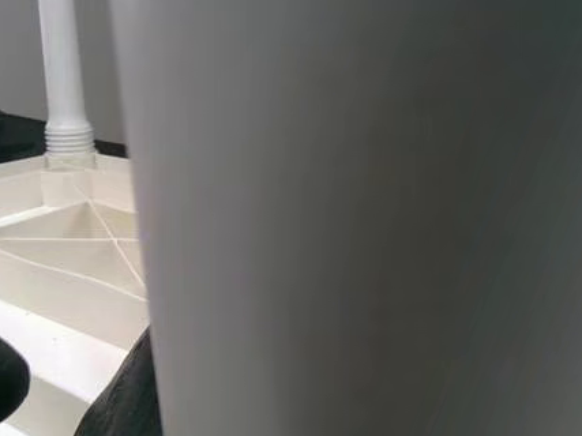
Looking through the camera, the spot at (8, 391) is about 5 in away.
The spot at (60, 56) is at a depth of 25 in.
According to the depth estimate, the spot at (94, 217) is 20 in from the camera.
